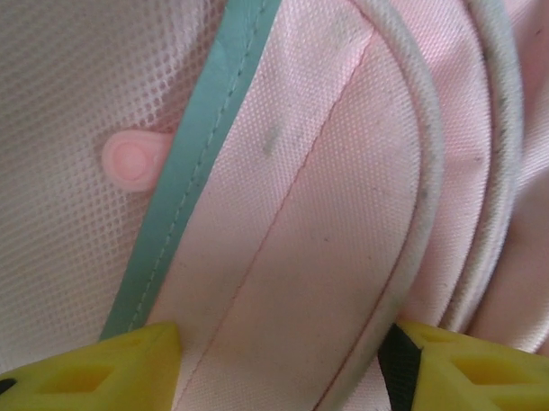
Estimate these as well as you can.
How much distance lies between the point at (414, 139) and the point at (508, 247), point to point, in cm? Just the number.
4.4
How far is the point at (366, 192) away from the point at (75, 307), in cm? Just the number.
8.0
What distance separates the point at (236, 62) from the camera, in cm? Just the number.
7.5
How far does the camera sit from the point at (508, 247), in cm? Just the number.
9.5
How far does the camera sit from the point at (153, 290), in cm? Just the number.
9.0
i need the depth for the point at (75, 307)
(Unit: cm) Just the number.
9.0
